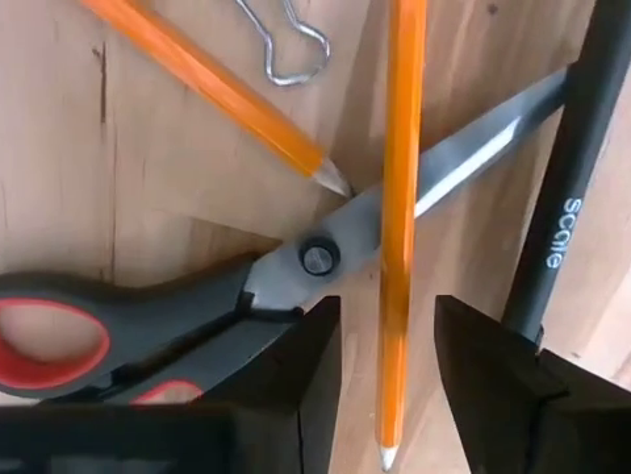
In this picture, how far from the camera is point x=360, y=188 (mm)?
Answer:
About 109 mm
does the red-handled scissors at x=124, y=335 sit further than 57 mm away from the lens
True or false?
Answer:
True
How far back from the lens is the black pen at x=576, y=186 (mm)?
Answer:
About 93 mm
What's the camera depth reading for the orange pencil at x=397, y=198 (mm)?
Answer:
About 92 mm
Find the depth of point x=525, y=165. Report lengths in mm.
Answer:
About 103 mm
